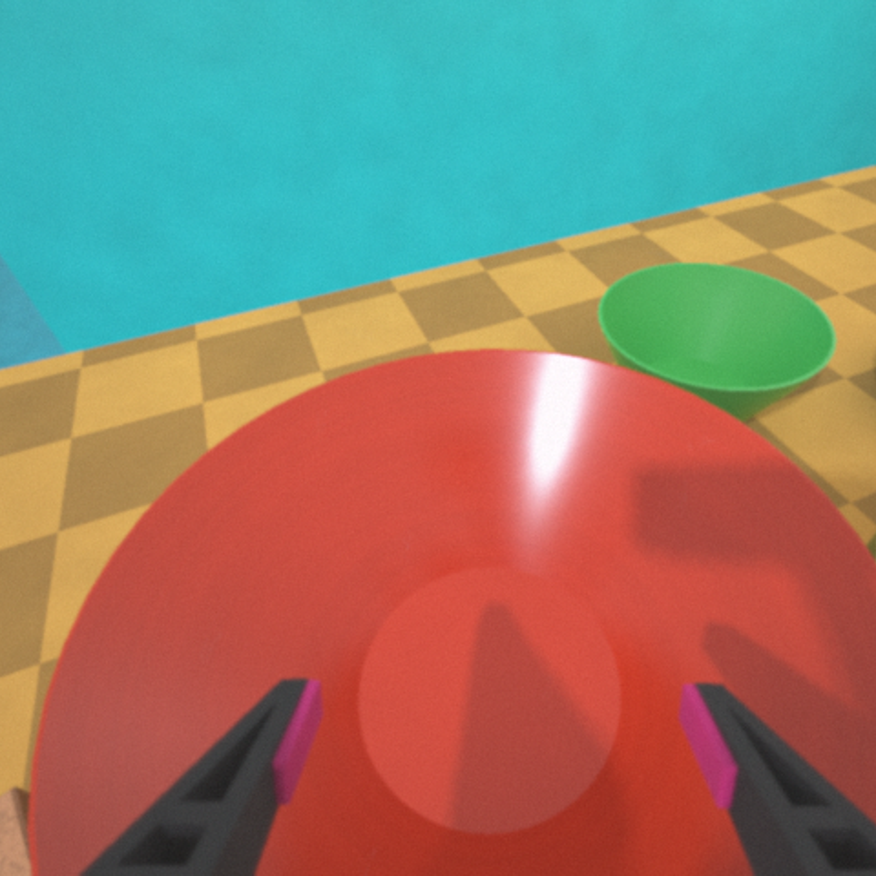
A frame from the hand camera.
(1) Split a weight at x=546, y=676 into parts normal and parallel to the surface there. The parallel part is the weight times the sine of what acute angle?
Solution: Approx. 0 deg.
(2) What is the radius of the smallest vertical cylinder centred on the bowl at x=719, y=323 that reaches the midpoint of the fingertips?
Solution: Approx. 0.190 meters.
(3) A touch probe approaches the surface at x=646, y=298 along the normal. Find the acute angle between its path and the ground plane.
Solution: Approx. 26 deg.
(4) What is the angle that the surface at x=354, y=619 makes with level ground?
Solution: Approx. 43 deg.
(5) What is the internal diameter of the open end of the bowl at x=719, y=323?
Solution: Approx. 0.092 meters.
